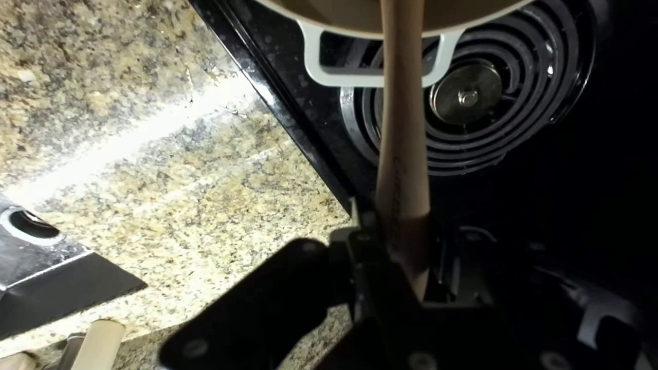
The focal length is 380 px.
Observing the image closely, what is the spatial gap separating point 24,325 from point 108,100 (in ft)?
2.16

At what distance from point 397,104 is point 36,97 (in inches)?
16.19

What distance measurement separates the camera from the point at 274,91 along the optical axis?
1.085 ft

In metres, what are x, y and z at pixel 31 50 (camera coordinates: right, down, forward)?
(-0.282, -0.128, 0.356)

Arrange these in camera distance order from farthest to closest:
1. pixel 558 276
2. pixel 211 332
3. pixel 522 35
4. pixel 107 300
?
pixel 107 300, pixel 522 35, pixel 558 276, pixel 211 332

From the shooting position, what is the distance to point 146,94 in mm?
393

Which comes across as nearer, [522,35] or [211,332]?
[211,332]

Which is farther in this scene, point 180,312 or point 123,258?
point 180,312

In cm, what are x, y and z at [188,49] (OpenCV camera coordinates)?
(-13.7, -13.1, 36.2)

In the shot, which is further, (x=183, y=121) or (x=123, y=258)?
(x=123, y=258)

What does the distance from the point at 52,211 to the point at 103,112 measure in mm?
202

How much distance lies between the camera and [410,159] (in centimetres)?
15.1

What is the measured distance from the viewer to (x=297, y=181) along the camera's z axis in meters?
0.49

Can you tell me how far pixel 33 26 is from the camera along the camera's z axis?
0.34 m

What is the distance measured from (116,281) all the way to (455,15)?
2.437 feet

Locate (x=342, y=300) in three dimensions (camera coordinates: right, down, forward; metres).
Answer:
(0.004, 0.038, 0.125)

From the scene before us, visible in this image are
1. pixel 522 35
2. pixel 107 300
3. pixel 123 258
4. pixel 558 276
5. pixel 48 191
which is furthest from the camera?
pixel 107 300

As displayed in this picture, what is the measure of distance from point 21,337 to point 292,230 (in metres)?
0.64

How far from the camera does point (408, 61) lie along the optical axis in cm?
15.2

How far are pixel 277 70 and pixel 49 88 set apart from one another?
247 mm

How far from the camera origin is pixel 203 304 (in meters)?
0.69

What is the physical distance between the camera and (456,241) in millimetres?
127

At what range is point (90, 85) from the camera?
38.3 centimetres
